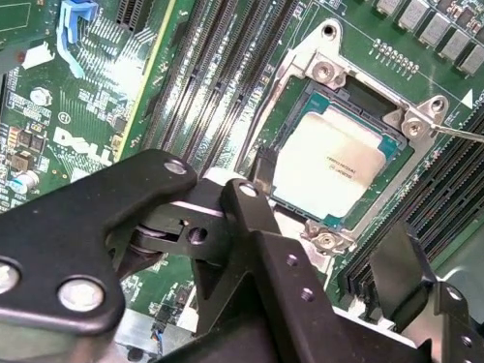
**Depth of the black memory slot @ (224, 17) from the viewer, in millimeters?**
144

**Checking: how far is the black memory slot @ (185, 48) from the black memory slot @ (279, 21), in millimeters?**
38

